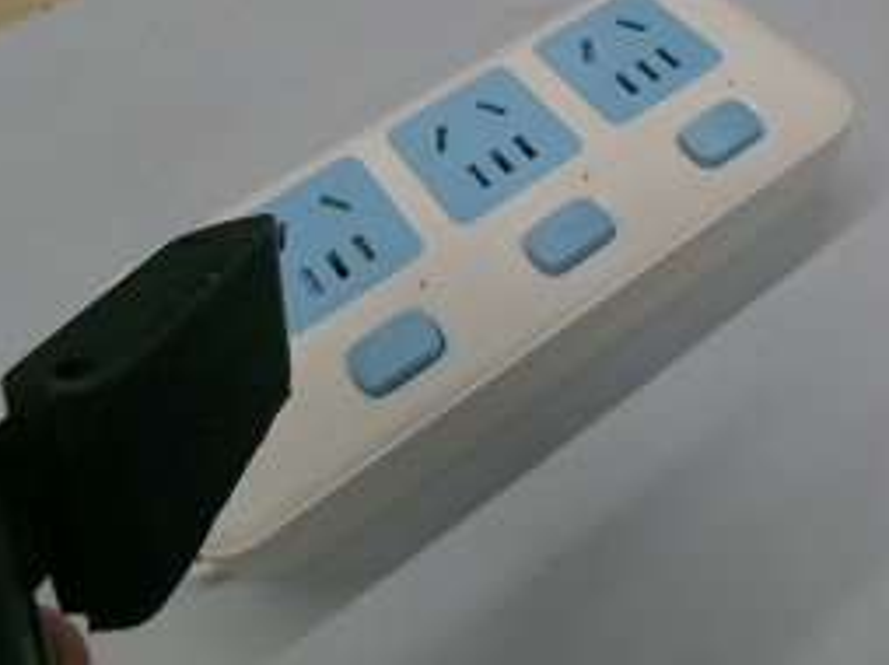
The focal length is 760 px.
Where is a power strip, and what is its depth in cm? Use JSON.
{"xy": [540, 229], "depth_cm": 15.7}
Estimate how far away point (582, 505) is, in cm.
15.8
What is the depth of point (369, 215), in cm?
16.4
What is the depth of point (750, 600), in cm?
14.6
